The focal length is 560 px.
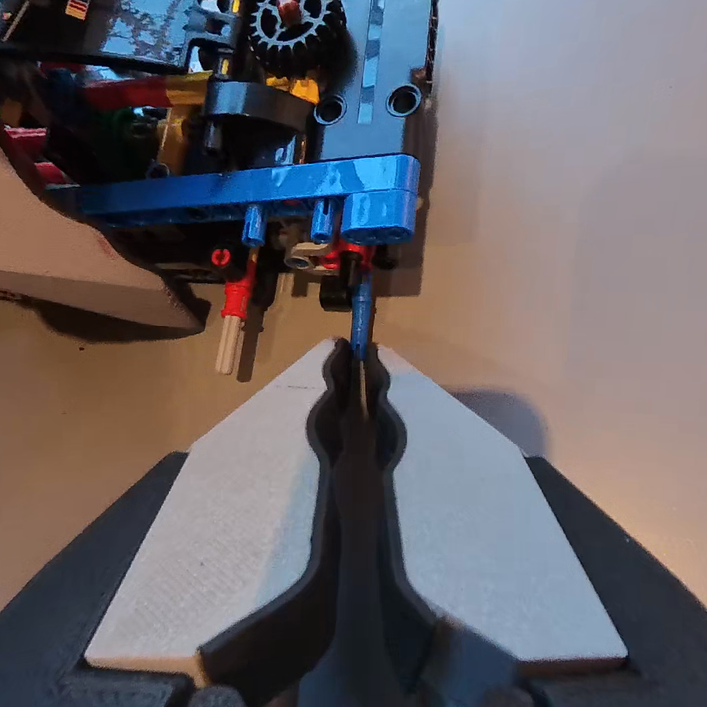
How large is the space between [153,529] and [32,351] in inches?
5.45

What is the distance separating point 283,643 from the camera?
0.215 feet

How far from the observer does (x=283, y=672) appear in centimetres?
6.8

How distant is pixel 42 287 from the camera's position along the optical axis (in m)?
0.128

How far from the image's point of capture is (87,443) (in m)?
0.173

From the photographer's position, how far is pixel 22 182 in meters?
0.120

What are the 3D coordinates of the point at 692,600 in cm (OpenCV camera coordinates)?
(4.3, 3.2, 6.8)

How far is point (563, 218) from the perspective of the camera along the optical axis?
6.06 inches

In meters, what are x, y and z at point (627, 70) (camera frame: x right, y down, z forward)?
(0.076, -0.077, 0.162)

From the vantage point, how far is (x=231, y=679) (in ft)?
0.202

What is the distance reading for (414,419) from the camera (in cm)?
10.4

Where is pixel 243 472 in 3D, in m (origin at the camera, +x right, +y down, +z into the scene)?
(-0.018, 0.020, 0.090)

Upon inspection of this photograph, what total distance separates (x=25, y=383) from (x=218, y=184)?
109 mm

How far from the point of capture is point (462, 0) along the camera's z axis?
18.4cm
